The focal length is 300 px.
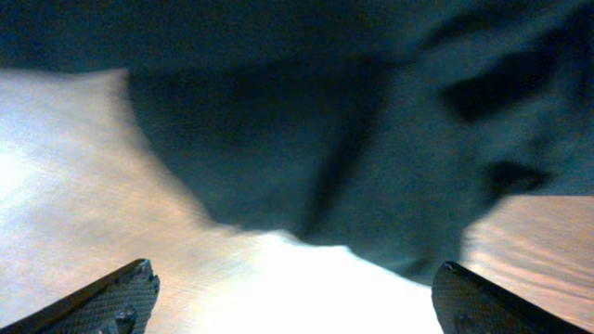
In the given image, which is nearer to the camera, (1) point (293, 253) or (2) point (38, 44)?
(2) point (38, 44)

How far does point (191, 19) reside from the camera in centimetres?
12.3

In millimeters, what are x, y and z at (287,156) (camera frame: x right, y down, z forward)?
(-3, -5, 146)

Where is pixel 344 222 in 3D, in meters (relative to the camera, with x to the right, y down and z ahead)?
(0.028, 0.031, 0.165)

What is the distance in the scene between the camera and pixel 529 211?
0.195m

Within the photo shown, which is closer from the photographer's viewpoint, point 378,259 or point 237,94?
point 237,94

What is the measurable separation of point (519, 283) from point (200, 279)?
0.716 ft

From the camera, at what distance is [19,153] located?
14.1 centimetres

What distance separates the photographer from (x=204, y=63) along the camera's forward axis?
0.133m

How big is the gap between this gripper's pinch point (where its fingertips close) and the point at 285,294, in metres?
0.101

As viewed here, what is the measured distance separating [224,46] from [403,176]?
10.9 cm

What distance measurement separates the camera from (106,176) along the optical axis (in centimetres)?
14.9

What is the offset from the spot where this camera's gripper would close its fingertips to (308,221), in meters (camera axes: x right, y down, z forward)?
(0.008, -0.005, 0.069)

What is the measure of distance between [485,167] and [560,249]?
107mm

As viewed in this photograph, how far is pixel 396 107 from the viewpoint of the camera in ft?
0.481

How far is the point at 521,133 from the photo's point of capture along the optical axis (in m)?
0.154

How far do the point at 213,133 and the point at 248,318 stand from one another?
12.0 centimetres

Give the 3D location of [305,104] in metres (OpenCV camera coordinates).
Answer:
(0.005, -0.029, 0.140)

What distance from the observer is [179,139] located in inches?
5.60

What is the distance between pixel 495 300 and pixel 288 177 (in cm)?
10.1

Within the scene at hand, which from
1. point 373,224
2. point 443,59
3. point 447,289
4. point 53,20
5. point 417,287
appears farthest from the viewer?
point 417,287

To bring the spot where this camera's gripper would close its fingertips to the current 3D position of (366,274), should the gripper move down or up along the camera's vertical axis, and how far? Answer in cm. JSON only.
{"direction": "down", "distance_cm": 3.4}

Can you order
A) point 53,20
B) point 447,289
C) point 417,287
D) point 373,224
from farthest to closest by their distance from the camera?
point 417,287 → point 373,224 → point 53,20 → point 447,289

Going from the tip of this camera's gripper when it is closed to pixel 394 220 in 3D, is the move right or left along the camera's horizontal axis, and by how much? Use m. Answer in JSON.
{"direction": "right", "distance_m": 0.056}

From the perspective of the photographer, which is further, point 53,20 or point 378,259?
point 378,259

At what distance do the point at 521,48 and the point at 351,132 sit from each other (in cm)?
9.1

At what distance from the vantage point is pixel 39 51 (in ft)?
0.411
